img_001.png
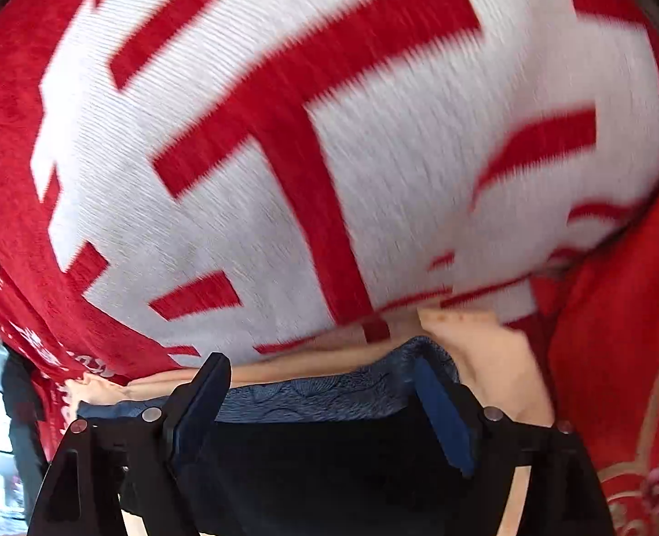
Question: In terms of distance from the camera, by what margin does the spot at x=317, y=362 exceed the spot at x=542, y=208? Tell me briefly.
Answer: Something like 10.4 centimetres.

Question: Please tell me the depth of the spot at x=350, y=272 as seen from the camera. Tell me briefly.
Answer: Estimated at 12.7 centimetres.

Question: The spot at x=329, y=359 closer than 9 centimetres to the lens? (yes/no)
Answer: no

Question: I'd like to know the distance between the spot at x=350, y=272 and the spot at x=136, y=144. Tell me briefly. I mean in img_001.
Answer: Estimated: 10.4 centimetres.

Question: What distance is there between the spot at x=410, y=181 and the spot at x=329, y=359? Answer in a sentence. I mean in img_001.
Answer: My estimate is 14.8 centimetres.

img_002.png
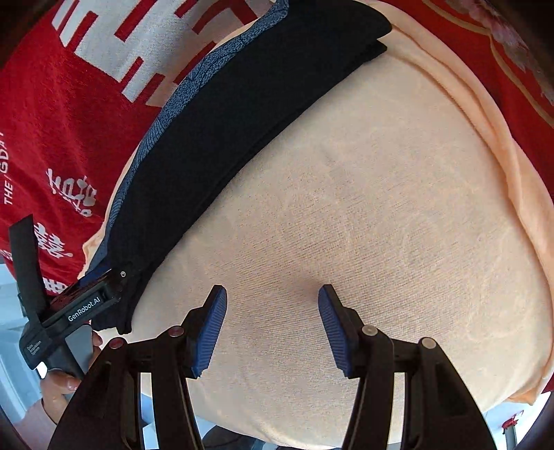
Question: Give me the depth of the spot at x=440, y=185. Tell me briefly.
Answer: 9.7 centimetres.

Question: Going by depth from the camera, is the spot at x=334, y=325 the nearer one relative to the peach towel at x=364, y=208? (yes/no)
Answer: yes

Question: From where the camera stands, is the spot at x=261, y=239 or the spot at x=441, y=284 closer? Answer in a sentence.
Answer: The spot at x=441, y=284 is closer to the camera.

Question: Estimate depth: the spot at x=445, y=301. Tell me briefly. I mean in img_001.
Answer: 15.8 centimetres, roughly.

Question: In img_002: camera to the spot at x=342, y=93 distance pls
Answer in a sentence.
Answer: The camera is 12.1 centimetres from the spot at x=342, y=93.

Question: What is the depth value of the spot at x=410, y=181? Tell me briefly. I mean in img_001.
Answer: 9.1 centimetres or so.

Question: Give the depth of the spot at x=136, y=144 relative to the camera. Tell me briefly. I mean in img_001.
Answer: 7.6 centimetres.

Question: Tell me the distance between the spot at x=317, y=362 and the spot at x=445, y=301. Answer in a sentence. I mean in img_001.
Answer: My estimate is 10.4 centimetres.

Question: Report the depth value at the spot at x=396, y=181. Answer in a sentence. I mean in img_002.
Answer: It's about 11.0 centimetres away.

